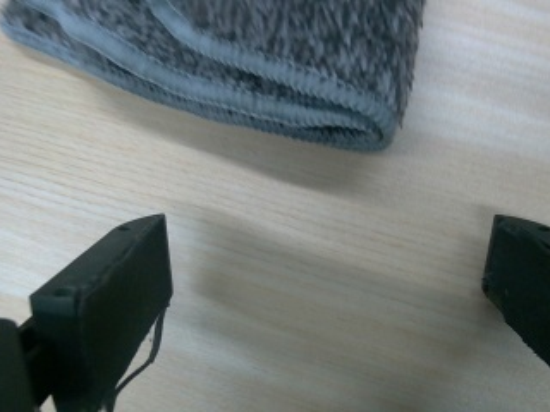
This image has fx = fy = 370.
Operator: Find the distance between the surface at <140, 50> and the surface at <43, 134>. Give it in centimetres.
Robot: approx. 5.0 centimeters
Operator: Find the distance between the surface at <318, 90> and the surface at <327, 186>. Give it in centimetres.
Robot: approx. 3.0 centimeters
Operator: Find the distance between the surface at <494, 55> and the surface at <246, 72>. Give it in centimetres.
Robot: approx. 7.1 centimeters
Operator: Need the farther of the surface at <494, 55> and the surface at <43, 134> from the camera.
Robot: the surface at <43, 134>
Operator: What distance is the surface at <138, 174> from the camera at in centimetres?
Robot: approx. 11.8 centimeters
